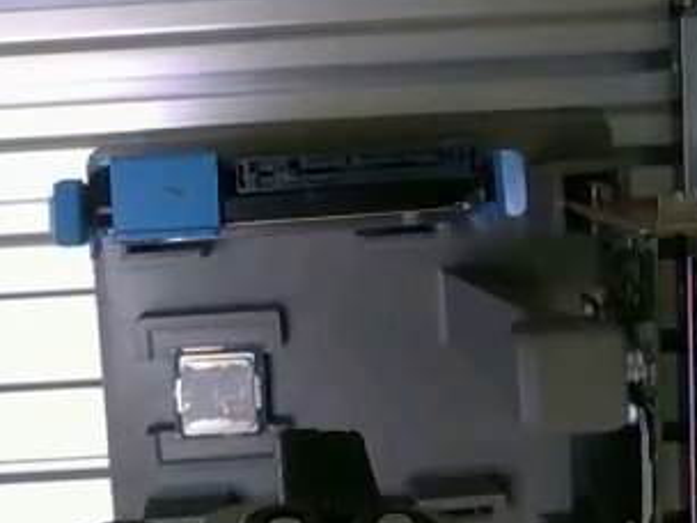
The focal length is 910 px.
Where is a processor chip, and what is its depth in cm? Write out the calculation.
Location: (221, 384)
Edge pixels: (175, 393), (262, 393)
Size in pixels = 262 - 175 = 87 px
Physical size ≈ 3.5 cm
Distance = focal length · physical size / size in pixels = 910 · 3.5 / 87 = 36.6 cm
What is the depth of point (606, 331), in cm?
23.8
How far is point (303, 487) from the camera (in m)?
0.14
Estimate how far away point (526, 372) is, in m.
0.24
